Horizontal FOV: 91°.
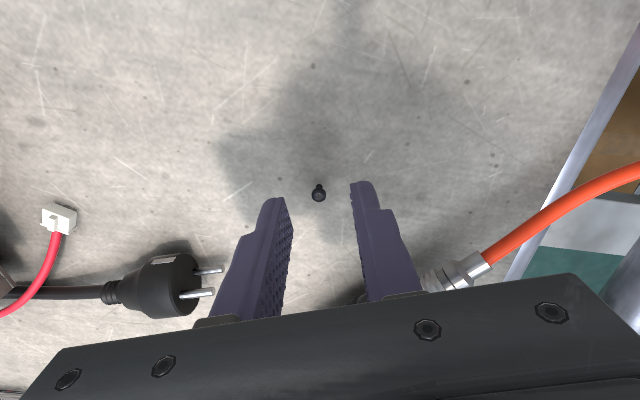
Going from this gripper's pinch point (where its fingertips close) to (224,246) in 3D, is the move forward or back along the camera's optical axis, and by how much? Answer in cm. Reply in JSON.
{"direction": "forward", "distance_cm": 4.1}

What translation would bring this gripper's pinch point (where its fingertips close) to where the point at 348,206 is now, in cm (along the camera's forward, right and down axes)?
(2.7, 1.6, 0.0)

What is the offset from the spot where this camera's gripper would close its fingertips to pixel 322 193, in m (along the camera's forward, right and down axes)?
(0.010, 0.001, -0.007)

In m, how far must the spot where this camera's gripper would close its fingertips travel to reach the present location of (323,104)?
0.050

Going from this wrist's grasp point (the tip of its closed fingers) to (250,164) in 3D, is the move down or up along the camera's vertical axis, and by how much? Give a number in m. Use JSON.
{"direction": "up", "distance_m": 0.023}

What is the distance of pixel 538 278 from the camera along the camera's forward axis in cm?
6.0

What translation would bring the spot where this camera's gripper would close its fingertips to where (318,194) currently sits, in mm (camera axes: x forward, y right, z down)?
(10, -1, -6)

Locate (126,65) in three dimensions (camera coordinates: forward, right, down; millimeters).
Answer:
(146, -90, -62)

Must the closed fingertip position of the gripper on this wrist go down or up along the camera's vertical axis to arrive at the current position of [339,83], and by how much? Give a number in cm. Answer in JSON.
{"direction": "up", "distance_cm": 5.8}

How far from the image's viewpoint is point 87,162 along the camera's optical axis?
169mm

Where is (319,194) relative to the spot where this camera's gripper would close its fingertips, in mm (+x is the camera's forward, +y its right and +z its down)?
(10, 0, -6)

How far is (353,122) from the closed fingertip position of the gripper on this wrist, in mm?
46

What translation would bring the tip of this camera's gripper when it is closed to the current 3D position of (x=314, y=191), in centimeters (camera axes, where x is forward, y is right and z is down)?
(1.0, -0.3, -0.8)

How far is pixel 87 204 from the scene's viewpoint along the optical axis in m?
0.181

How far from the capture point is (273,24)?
138 millimetres

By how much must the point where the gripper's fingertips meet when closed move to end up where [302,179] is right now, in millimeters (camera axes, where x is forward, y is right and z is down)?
(19, -10, -15)

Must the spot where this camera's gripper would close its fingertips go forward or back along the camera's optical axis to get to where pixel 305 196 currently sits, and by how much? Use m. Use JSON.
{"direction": "forward", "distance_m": 0.024}

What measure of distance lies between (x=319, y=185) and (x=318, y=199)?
1.1cm
